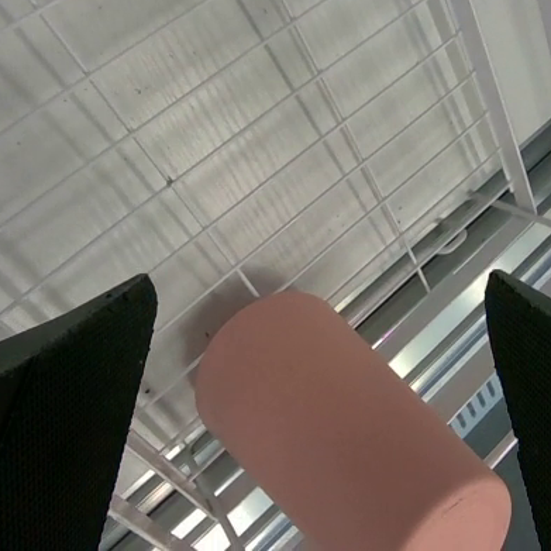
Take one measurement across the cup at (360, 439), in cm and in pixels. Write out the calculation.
Real size: about 6.7 cm
Edges: (284, 514), (410, 391)
Apparent size = sqrt((410 - 284)^2 + (514 - 391)^2) = 176 px
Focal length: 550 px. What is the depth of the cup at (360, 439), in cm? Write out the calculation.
Distance = focal length * real size / apparent size = 550 * 6.7 / 176 = 20.9 cm
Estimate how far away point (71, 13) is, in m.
0.220
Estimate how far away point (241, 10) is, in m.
0.255
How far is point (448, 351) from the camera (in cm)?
38.1
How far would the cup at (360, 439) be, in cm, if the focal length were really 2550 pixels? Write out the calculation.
Distance = focal length * real size / apparent size = 2550 * 6.7 / 176 = 97.1 cm
